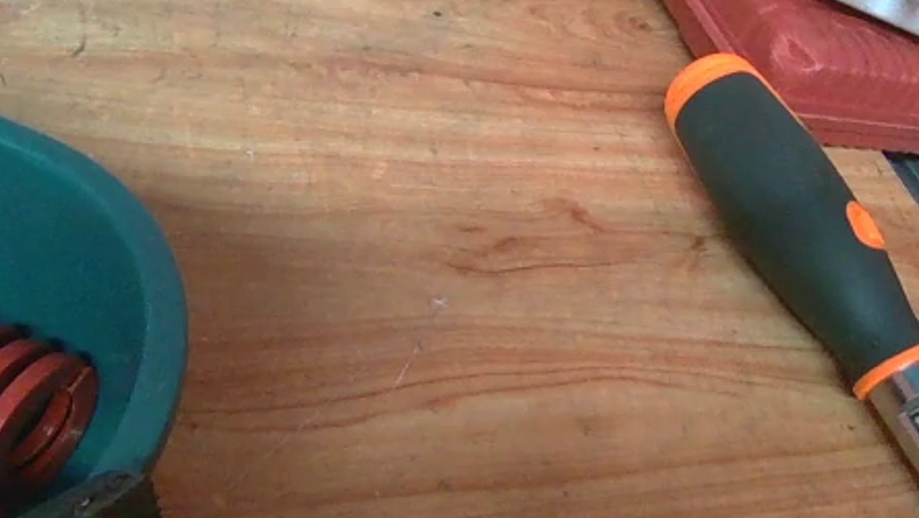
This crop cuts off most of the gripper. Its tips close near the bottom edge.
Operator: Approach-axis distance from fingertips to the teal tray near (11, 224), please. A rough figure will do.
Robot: ~53 millimeters
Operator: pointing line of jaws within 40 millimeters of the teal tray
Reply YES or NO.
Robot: NO
